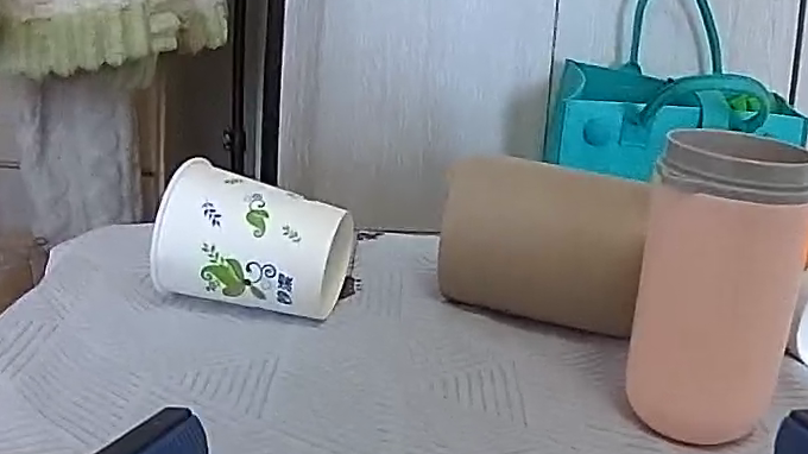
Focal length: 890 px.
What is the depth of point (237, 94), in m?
1.268
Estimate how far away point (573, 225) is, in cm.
39.9
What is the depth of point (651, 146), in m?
0.946
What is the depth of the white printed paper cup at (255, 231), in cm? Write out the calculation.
Real size: about 5.6 cm
Edges: (237, 305), (267, 185)
Size in pixels = sqrt((267 - 237)^2 + (305 - 185)^2) = 124 px
Distance = focal length * real size / size in pixels = 890 * 5.6 / 124 = 40.2 cm
